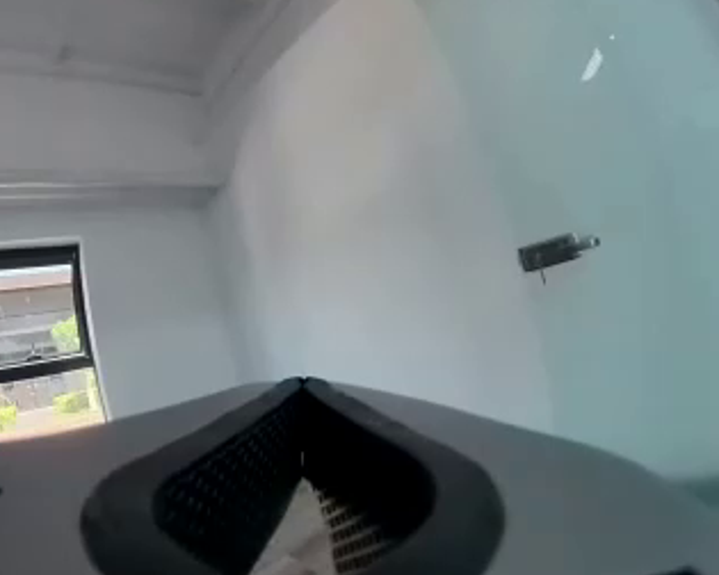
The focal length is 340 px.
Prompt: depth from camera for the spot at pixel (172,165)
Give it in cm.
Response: ~234.5 centimetres

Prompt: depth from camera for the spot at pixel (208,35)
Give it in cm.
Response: ~215.1 centimetres

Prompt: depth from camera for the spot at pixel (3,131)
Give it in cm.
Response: ~139.8 centimetres

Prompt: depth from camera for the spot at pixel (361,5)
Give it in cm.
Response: ~132.9 centimetres

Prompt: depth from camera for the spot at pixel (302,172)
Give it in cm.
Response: ~180.6 centimetres

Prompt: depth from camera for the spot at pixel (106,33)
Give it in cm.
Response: ~168.6 centimetres

